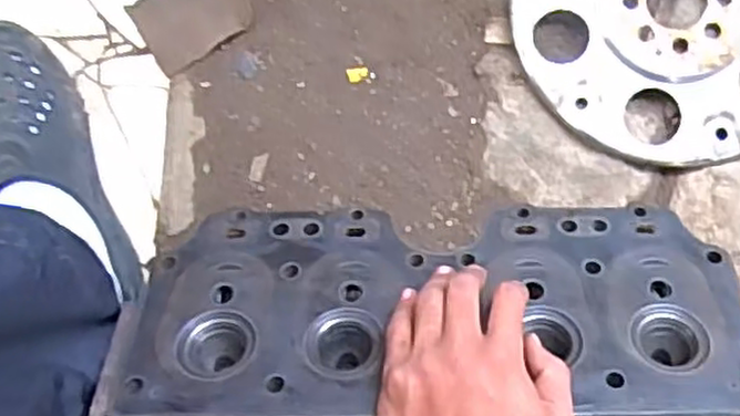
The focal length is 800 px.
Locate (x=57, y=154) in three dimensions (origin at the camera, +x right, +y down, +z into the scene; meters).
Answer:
(-0.241, -0.042, 0.638)

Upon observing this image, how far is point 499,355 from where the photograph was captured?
460 millimetres

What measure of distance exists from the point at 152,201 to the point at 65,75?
128 millimetres

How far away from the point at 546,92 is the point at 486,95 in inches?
2.07

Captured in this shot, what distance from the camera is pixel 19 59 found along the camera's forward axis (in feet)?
2.13

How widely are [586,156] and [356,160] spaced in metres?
0.19

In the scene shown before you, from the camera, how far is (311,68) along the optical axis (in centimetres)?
68.6

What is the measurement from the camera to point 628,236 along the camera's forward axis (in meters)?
0.57

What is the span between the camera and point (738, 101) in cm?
63.0

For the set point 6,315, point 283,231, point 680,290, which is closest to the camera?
point 6,315

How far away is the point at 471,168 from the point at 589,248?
5.48 inches

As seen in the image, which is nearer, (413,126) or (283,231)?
(283,231)

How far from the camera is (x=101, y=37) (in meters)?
0.70

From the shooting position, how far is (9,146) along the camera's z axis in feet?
2.03

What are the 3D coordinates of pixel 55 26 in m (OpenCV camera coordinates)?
(-0.269, -0.158, 0.704)

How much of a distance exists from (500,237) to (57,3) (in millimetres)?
434

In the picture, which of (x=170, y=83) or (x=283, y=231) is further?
(x=170, y=83)

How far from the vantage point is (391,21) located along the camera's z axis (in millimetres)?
683

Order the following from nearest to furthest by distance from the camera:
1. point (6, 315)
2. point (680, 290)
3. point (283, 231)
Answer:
point (6, 315), point (680, 290), point (283, 231)

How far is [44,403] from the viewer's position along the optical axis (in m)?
0.46

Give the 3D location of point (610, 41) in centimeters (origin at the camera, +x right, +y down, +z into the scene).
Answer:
(19.9, -13.8, 64.0)

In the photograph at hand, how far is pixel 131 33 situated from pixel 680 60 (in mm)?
464

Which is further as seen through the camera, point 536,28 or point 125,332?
point 536,28
